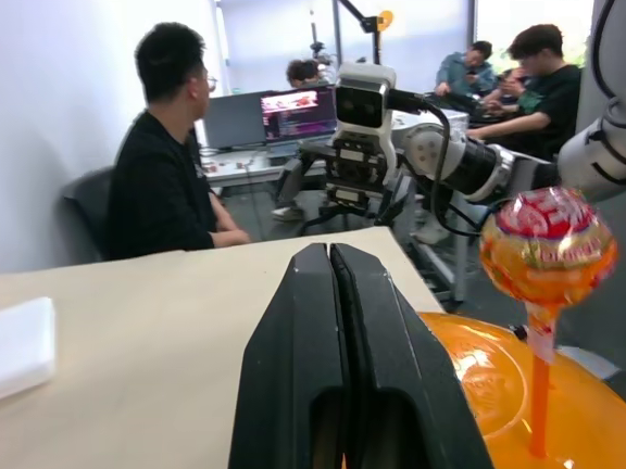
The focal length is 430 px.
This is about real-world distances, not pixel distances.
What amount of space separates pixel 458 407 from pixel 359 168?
0.342 m

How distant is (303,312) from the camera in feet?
0.223

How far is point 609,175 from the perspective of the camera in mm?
379

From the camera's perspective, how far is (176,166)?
0.972 m

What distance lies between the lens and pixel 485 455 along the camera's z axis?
57 millimetres

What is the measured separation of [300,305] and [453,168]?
0.399 metres

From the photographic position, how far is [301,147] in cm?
40.6

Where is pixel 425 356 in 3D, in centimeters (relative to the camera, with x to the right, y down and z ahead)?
(1.7, 1.8, 6.4)

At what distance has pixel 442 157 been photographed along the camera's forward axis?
42.4 centimetres

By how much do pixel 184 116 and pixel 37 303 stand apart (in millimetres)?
558

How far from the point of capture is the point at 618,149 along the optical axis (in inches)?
14.33

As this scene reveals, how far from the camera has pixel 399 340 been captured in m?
0.066

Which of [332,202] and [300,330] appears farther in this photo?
[332,202]

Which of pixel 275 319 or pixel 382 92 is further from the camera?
pixel 382 92

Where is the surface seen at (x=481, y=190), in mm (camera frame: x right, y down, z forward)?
(173, -45, 443)

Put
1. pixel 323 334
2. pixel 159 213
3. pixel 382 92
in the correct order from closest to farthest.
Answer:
pixel 323 334
pixel 382 92
pixel 159 213

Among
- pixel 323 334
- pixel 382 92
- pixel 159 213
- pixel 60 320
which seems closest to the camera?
pixel 323 334

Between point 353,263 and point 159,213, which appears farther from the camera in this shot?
point 159,213

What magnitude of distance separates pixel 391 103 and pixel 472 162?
12.6 cm

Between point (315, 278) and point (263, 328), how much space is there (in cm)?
1.3

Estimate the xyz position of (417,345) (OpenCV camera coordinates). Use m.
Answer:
(0.016, 0.017, 0.066)

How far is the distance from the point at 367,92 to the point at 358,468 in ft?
1.031

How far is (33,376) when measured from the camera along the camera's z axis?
475 millimetres
